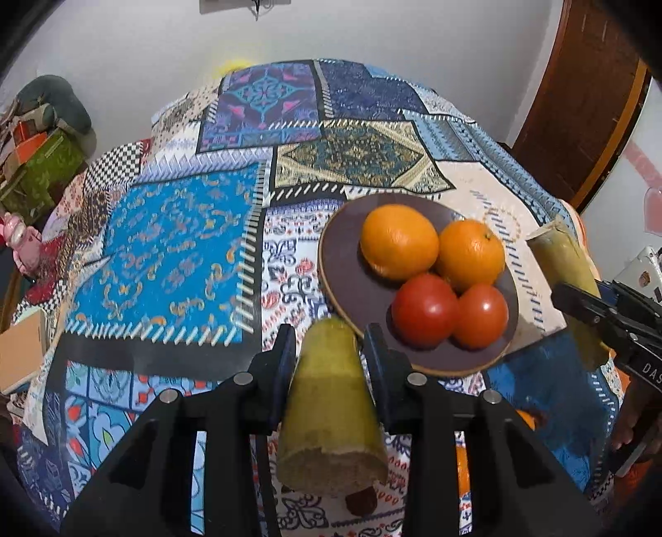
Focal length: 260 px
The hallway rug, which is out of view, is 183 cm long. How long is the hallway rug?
183 cm
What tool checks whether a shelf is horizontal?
A spirit level
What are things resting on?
A patchwork-patterned cloth
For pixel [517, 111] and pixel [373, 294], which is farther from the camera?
pixel [517, 111]
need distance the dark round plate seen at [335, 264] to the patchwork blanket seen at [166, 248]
about 16.6 cm
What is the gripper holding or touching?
A yellow-green, cylinder-like object with a cut-looking end is between its black jaws.
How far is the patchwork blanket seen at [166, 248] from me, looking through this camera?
about 21.0 cm
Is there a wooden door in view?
Yes, a brown one
